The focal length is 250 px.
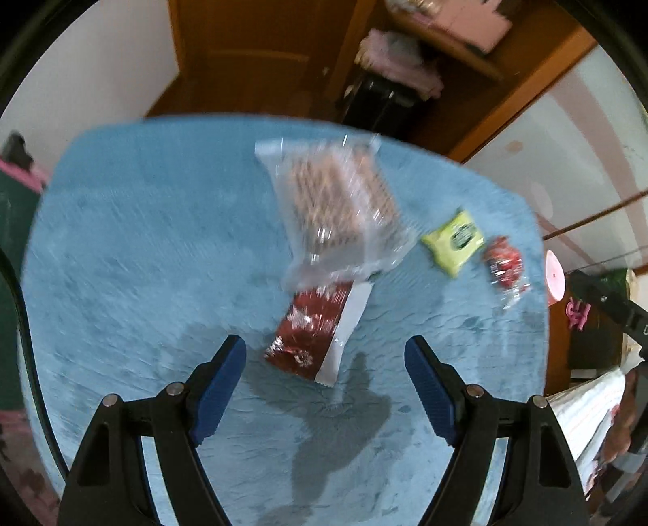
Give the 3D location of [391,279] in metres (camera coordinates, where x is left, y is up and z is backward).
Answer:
(-0.055, -0.004, -0.191)

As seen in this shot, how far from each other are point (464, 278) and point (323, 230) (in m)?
0.146

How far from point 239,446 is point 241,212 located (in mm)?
178

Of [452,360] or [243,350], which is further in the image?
[452,360]

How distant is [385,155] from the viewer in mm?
214

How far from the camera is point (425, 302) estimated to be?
19.4 centimetres

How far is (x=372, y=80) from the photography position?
24.56 inches

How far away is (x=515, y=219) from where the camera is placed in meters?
0.243

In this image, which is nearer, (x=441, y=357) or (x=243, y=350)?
(x=243, y=350)

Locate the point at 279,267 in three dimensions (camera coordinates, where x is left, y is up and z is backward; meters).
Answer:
(0.031, 0.005, -0.176)

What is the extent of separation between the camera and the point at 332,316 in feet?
0.549

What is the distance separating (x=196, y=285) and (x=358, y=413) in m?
0.152

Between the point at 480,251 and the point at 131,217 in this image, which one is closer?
the point at 131,217

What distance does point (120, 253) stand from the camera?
0.496ft

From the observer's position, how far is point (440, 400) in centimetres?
7.2

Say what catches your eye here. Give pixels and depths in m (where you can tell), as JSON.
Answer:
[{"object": "lime-green packet", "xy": [454, 237], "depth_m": 0.197}, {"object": "pink plastic stool", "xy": [555, 279]}, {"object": "blue plush mat", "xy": [142, 263], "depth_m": 0.155}, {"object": "dark red packet", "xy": [314, 332], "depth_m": 0.162}]

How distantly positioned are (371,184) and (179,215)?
146 millimetres

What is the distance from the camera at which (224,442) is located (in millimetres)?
143
